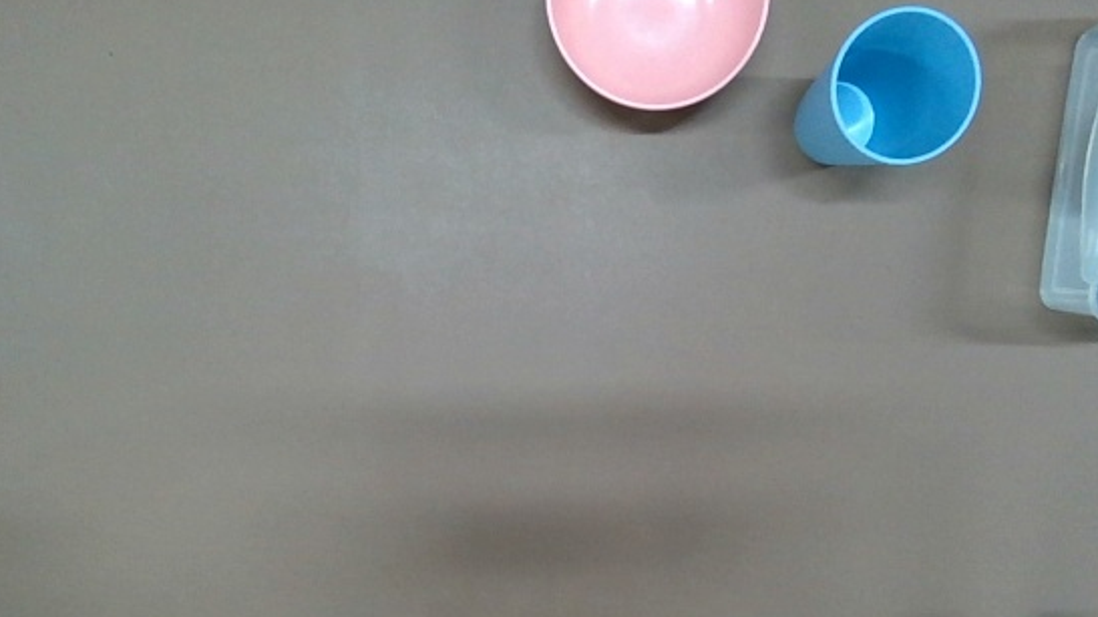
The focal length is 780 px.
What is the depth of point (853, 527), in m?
0.576
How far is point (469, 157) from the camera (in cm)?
53.4
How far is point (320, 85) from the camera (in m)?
0.526
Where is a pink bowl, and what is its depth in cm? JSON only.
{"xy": [658, 3], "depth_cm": 50.8}
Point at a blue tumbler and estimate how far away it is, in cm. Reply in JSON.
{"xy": [895, 91], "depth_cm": 49.8}
